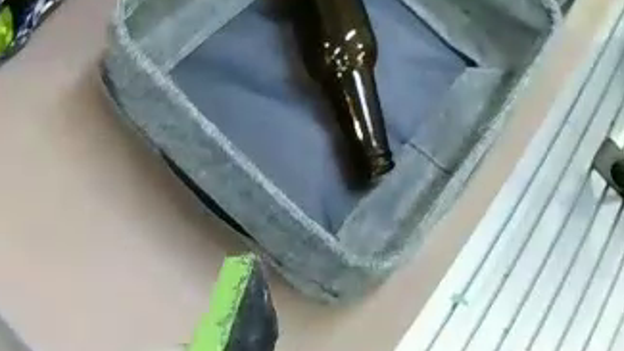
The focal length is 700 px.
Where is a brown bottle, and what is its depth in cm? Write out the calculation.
Location: (338, 43)
Opposite edges: (303, 59), (375, 37)
Apparent span = √((375 − 303)² + (59 − 37)²) = 75 px
True span ≈ 5.3 cm
Depth = focal length × true span / apparent span = 700 × 5.3 / 75 = 49.5 cm
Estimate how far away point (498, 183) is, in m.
0.53
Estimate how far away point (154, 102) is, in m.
0.38
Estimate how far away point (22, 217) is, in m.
0.38
